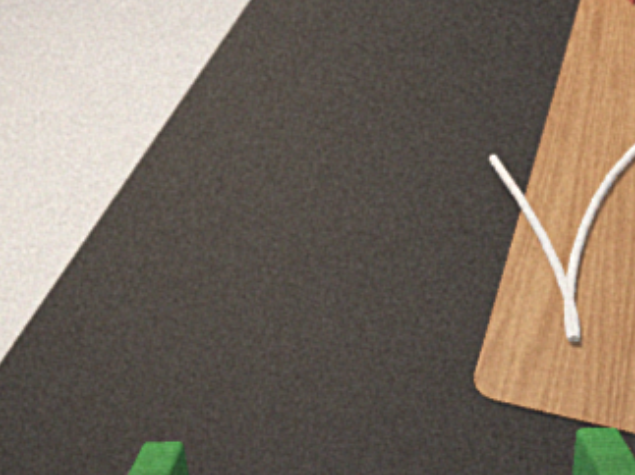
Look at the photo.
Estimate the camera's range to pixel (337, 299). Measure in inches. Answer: 12.7 in.
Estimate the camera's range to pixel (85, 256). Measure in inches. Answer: 14.3 in.
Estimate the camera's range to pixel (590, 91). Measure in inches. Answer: 16.2 in.
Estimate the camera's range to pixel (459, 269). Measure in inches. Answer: 12.8 in.
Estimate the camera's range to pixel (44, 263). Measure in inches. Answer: 51.9 in.
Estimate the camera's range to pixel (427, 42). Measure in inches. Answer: 18.7 in.
